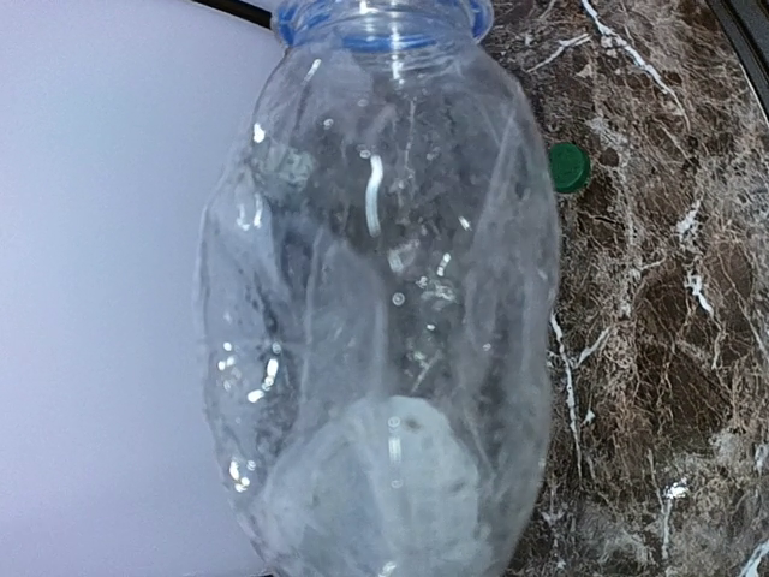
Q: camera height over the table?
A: 0.292m
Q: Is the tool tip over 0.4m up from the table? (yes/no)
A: No
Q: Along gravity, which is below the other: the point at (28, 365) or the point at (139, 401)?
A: The point at (139, 401)
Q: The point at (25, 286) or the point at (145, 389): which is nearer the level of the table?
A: The point at (145, 389)
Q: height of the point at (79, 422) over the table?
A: 0.309m
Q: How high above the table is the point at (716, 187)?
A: 0.000m
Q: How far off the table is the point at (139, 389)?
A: 0.210m
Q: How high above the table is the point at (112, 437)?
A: 0.256m
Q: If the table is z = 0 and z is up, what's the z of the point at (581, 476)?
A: 0.000m
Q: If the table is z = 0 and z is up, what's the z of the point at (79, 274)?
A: 0.320m
